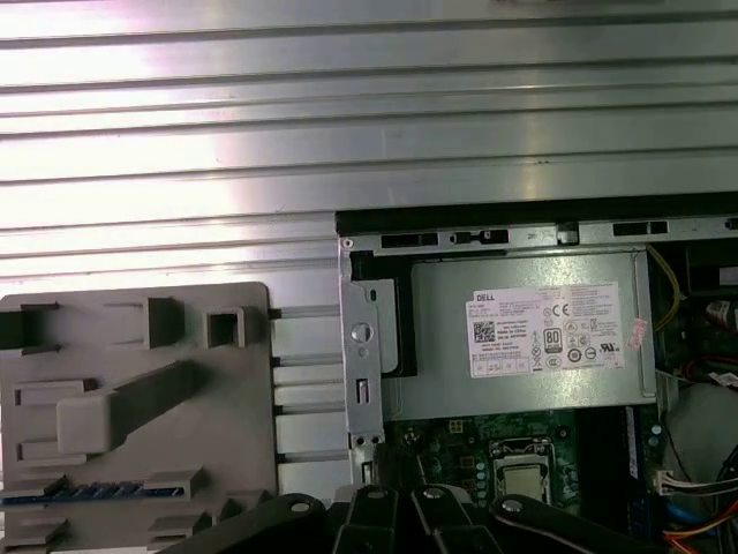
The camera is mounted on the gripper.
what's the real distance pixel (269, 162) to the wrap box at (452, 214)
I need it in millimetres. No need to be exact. not found
